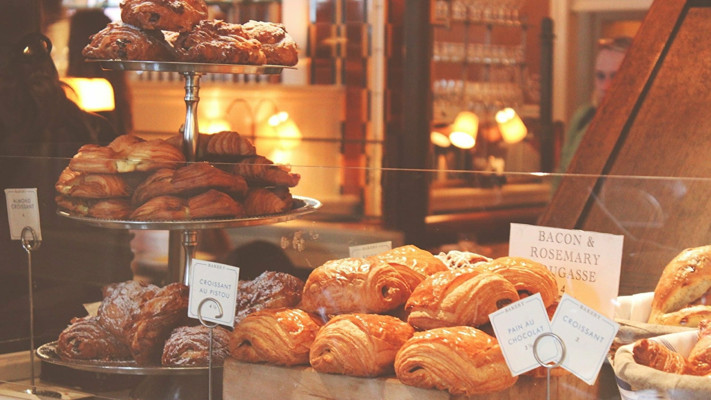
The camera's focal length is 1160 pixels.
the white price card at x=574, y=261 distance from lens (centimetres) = 117.1
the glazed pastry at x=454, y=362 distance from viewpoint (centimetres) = 111.2
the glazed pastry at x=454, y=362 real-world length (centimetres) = 11.8
